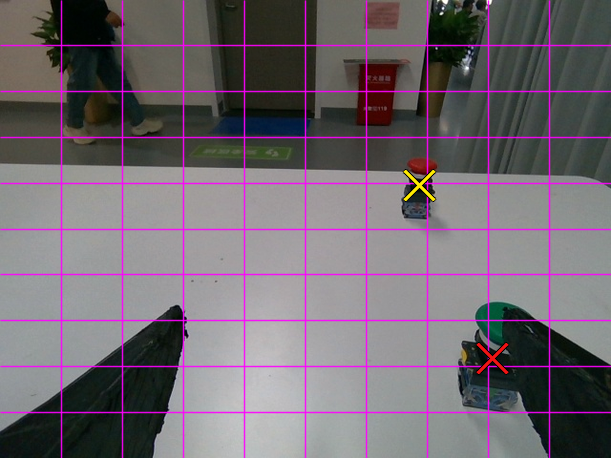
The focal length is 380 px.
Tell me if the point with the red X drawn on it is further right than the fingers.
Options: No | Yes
Yes
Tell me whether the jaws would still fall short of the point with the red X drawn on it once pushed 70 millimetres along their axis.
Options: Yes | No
Yes
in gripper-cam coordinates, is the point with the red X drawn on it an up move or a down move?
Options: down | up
down
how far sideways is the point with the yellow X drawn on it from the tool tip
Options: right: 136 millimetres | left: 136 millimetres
right: 136 millimetres
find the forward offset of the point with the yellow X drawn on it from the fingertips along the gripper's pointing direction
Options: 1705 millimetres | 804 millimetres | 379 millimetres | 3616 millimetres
379 millimetres
